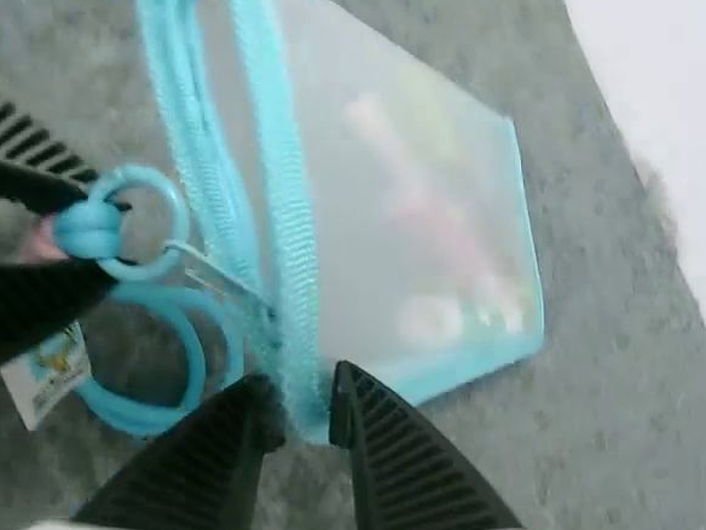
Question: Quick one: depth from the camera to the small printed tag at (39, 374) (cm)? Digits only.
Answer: 17.3

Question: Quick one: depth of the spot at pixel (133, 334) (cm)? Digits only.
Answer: 19.0

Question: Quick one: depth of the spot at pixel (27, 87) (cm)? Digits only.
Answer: 18.5

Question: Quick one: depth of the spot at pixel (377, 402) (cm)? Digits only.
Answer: 10.6

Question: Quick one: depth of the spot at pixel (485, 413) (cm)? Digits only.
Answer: 26.0

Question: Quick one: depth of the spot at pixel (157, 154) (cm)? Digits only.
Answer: 20.3

